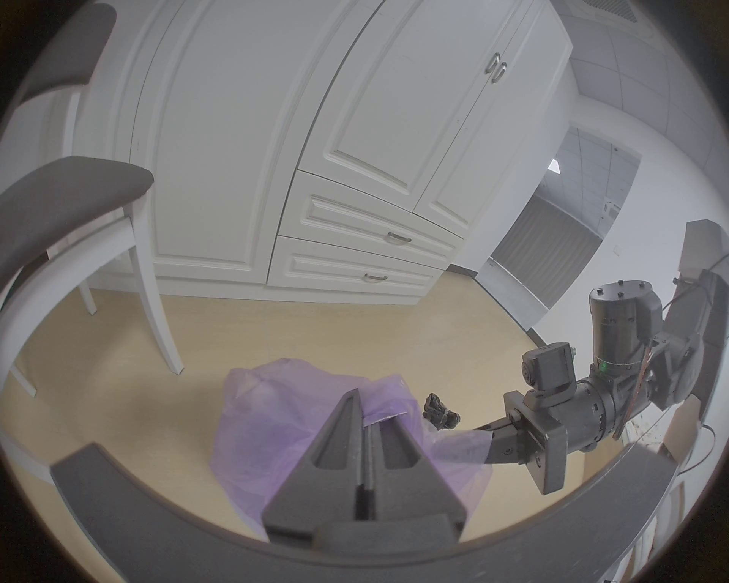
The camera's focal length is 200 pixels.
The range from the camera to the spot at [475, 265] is 220 centimetres.
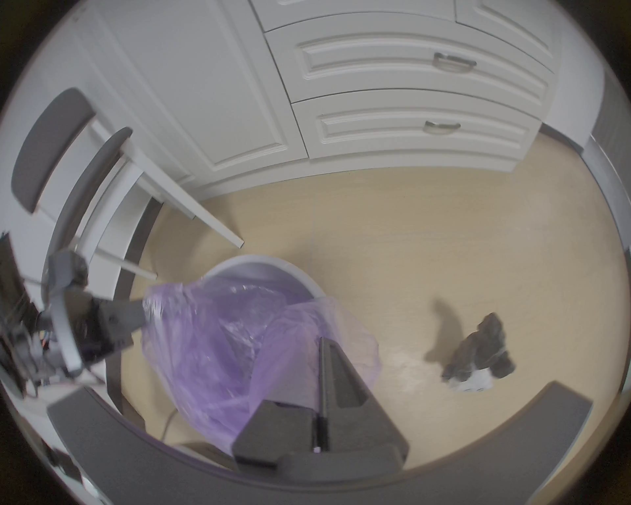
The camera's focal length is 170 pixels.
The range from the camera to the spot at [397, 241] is 41 centimetres.
